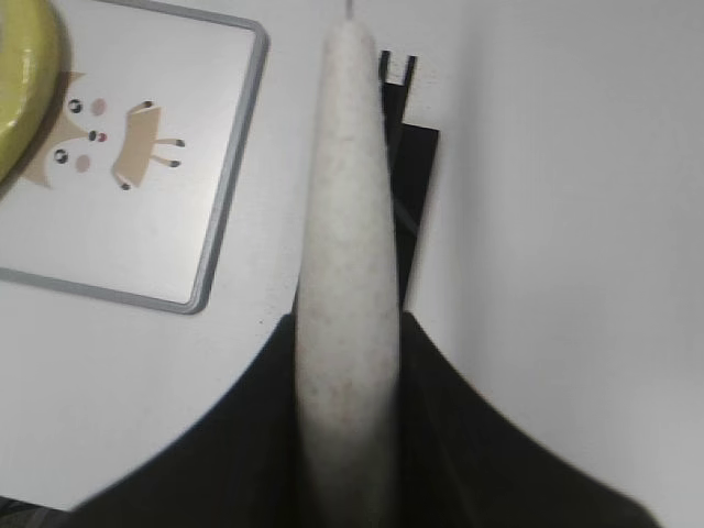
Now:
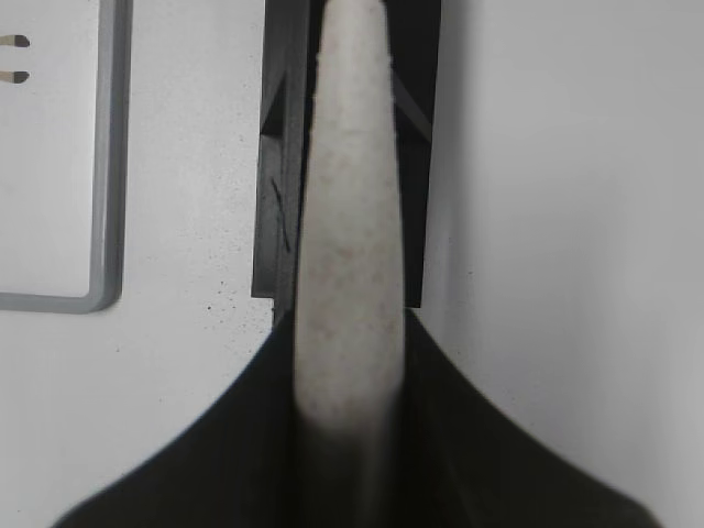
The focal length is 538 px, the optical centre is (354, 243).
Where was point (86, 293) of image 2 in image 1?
[187, 301]
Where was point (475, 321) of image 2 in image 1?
hidden
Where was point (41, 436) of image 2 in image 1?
[134, 392]
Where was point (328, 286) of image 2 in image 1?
moved
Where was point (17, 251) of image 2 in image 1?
[148, 268]
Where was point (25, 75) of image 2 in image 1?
[178, 163]
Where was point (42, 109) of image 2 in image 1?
[184, 185]
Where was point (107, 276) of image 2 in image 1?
[201, 292]
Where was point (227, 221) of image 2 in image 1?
[282, 269]
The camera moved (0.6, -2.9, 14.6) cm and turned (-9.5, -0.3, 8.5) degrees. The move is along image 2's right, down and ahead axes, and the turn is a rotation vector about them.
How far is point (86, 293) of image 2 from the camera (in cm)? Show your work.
In image 1: (187, 301)
Lens distortion: small
Without the rotation = (187, 301) rotated by (9.5, 0.3, -8.5) degrees = (195, 235)
Parallax in x = 195 - 86 = 109 px
Pixels from centre = 195 - 354 = -159 px
Depth = (focal length × move right - pixels from centre × move ahead) / parallax = (538 × 0.6 - (-159) × 14.6) / 109 = (322.8 - (-2321.4)) / 109 = 2644.2 / 109 = 24.3 cm
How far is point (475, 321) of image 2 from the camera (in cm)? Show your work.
In image 1: hidden, so can't triangulate
Depth ≈ 25.3 cm
